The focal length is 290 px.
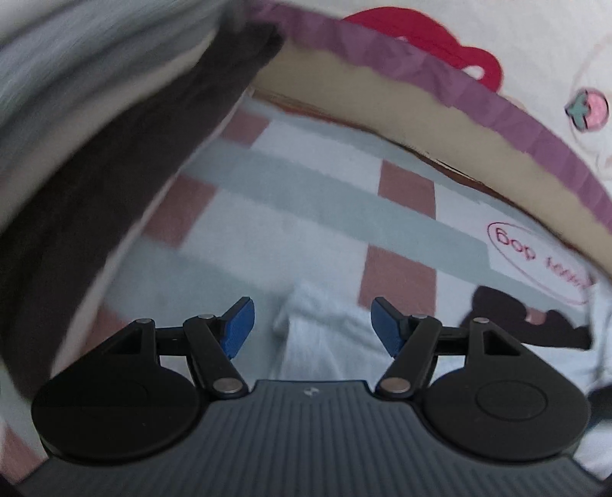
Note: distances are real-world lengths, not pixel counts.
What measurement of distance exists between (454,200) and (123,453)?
31.4 centimetres

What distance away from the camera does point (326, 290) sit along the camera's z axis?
180 millimetres

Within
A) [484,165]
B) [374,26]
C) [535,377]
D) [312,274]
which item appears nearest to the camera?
[535,377]

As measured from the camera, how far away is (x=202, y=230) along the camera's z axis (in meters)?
0.188

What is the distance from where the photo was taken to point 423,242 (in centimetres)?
22.3

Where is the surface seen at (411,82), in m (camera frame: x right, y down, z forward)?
(0.127, -0.200, 0.298)

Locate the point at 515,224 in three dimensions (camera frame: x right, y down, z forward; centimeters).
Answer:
(25.2, -2.3, 28.1)

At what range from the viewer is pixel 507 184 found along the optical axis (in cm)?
33.5

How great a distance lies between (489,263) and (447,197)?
0.082 m

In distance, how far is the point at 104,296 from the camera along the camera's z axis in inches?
5.82

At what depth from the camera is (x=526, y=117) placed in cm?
26.6

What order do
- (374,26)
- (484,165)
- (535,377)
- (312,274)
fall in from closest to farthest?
1. (535,377)
2. (312,274)
3. (374,26)
4. (484,165)

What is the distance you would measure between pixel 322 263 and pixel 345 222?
43 mm

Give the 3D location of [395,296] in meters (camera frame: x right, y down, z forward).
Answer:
(0.060, 0.036, 0.188)

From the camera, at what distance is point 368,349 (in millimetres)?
162

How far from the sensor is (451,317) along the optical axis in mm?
187

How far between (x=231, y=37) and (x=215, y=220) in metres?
0.146

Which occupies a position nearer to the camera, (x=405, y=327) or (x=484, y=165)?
(x=405, y=327)

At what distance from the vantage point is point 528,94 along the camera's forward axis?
0.242 meters

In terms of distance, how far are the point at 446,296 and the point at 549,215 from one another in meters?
0.323

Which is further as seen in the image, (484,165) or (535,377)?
(484,165)

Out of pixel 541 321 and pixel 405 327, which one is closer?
pixel 405 327

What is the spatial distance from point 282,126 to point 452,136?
0.230m
